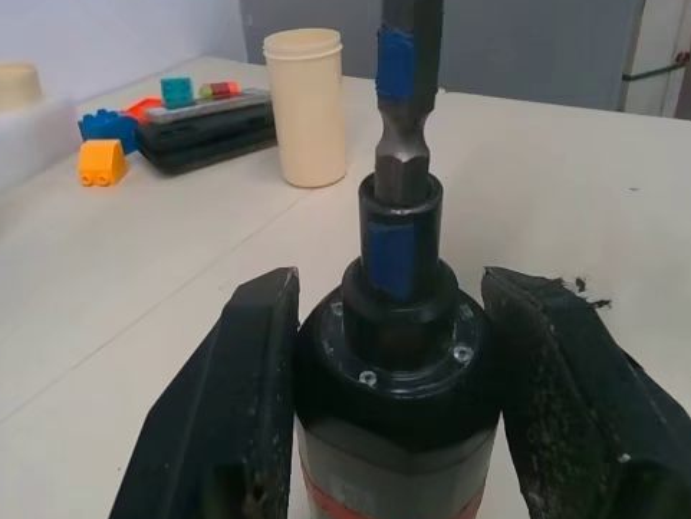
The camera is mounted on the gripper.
Camera distance of the screwdriver at (x=395, y=384)?

7.6 centimetres.

Estimate the true distance between the surface at (x=49, y=360) and the surface at (x=303, y=48).

26.7 centimetres.

Can you tell if the surface at (x=303, y=48) is more than 80 centimetres away from the camera?

No.

Where along the depth axis is the cream cup at (x=305, y=105), counting from the camera?

42.8 centimetres.

What distance is the surface at (x=440, y=193) from the camera at?

7.2 centimetres.

